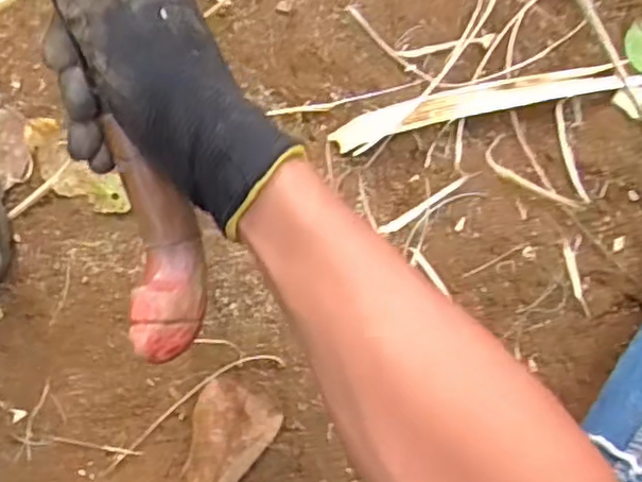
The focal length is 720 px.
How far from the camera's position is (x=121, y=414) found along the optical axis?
529 mm

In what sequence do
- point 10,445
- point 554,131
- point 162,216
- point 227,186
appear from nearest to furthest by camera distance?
point 227,186 < point 162,216 < point 10,445 < point 554,131

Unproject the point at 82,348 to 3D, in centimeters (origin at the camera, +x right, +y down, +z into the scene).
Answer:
(-17.6, 7.9, 52.6)

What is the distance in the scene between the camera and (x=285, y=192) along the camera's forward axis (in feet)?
1.018

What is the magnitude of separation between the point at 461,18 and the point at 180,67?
0.321 m

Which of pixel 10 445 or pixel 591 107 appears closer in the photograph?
pixel 10 445

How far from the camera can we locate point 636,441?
411 mm

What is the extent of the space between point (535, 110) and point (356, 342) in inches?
13.60

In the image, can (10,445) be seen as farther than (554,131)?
No

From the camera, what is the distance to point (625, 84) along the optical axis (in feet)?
1.894

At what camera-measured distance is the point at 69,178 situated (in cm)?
53.2

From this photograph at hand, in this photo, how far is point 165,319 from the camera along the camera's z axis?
0.354 metres

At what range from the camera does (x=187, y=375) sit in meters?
0.541

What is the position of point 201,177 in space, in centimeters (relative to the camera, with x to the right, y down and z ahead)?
(-5.4, -2.8, 32.0)

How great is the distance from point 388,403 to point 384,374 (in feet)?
0.038

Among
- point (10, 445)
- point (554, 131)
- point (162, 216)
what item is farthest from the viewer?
point (554, 131)

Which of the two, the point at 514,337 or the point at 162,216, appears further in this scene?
the point at 514,337

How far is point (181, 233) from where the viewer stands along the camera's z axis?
0.366 meters

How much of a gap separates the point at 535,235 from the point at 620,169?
0.293 feet

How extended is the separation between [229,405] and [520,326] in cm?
23.2

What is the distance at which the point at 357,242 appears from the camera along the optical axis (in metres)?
0.307

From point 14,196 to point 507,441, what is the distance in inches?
16.07

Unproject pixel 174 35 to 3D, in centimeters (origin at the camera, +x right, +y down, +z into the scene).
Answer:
(-6.5, -9.1, 31.7)
